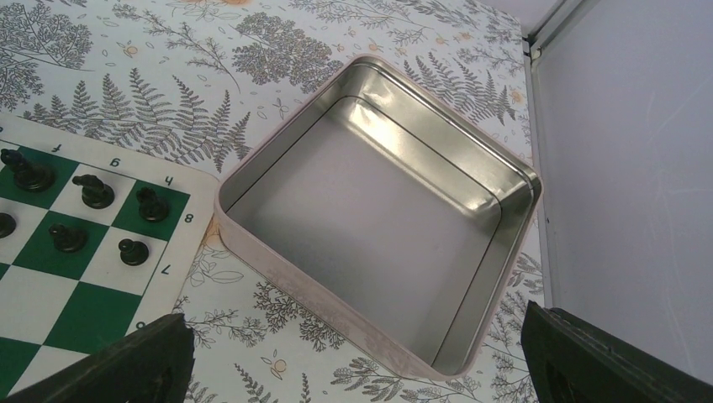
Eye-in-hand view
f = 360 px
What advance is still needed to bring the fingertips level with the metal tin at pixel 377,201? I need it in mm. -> 201
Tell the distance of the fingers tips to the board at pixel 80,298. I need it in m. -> 0.205
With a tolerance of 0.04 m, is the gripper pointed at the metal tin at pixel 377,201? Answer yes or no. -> no
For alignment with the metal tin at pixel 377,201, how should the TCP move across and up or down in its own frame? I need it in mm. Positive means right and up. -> (9, -55)
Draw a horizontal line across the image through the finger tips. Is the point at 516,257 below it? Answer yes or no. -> no
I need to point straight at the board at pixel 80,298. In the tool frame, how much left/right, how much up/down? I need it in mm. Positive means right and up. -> (-170, -70)
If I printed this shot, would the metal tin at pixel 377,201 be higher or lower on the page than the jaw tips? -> higher
